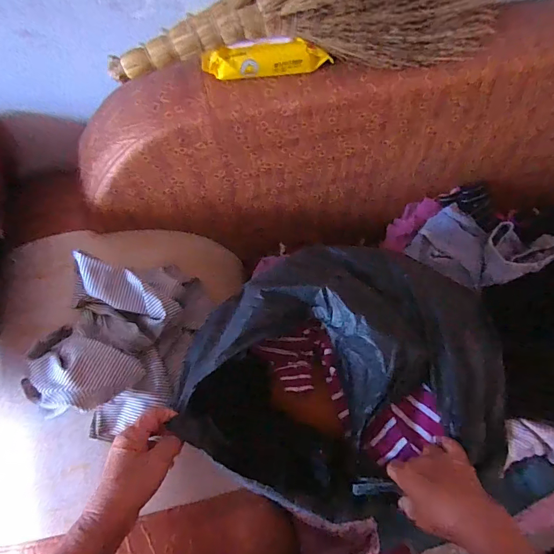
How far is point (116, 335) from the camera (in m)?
0.50
